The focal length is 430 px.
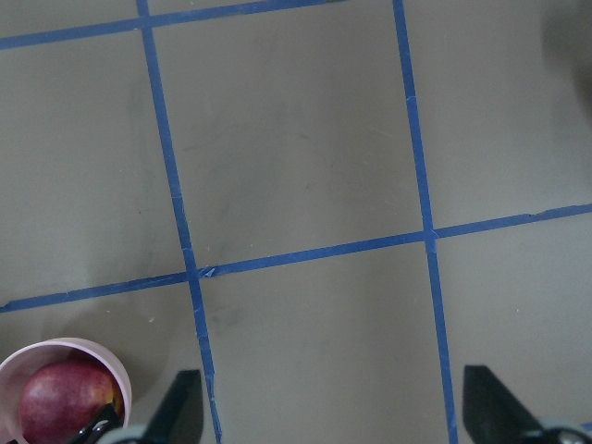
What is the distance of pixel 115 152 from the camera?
1.304 feet

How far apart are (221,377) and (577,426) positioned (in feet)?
1.258

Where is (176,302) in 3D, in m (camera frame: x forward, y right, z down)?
(0.414, -0.117, 0.076)

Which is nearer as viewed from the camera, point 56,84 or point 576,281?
point 56,84

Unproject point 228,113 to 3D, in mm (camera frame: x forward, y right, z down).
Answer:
(402, -65, -103)

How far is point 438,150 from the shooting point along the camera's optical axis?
1.378 ft

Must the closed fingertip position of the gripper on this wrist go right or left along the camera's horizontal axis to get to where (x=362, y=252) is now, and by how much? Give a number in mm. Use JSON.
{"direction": "right", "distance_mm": 52}

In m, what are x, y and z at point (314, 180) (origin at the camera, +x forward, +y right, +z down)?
(0.414, 0.016, -0.041)

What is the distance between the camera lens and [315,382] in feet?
1.412

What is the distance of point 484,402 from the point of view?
0.423 feet

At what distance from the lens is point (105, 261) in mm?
405

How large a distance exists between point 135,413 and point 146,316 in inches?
3.84

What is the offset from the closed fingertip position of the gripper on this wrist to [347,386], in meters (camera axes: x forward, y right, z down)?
(0.273, 0.038, 0.106)

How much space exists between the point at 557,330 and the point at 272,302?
0.299 m

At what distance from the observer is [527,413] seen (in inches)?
4.52

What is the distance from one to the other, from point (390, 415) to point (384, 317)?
0.104m

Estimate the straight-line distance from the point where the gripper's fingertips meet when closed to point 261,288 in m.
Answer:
0.262

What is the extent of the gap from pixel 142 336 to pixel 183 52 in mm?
271

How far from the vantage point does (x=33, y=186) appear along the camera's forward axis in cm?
39.5

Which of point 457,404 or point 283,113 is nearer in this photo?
point 283,113

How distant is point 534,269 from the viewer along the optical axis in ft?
1.438

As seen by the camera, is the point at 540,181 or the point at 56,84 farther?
the point at 540,181

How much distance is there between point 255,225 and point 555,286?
0.314 meters

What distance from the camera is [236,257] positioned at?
41.4cm

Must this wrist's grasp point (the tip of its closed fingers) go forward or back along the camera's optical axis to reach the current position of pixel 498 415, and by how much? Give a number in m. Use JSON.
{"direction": "back", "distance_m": 0.040}
